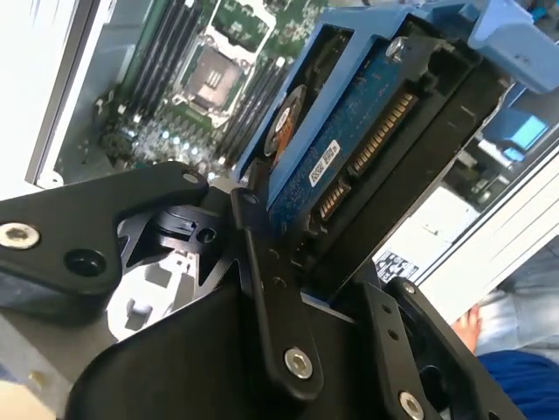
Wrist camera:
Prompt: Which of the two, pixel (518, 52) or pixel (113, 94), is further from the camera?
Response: pixel (113, 94)

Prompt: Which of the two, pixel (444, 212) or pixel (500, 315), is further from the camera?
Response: pixel (500, 315)

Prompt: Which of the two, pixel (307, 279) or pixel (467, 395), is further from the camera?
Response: pixel (307, 279)

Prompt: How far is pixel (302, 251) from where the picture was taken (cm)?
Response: 10.7

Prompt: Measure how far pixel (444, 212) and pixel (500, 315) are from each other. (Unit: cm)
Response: 77.9

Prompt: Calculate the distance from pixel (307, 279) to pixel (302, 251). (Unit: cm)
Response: 0.9

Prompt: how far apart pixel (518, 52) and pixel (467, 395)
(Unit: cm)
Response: 8.0

